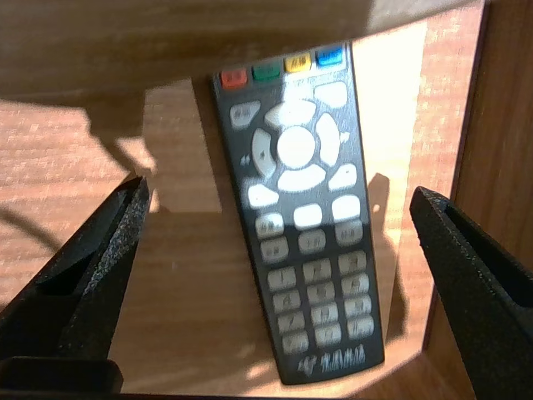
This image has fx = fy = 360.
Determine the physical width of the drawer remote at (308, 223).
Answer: 5.2cm
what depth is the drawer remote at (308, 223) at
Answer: 14.6cm
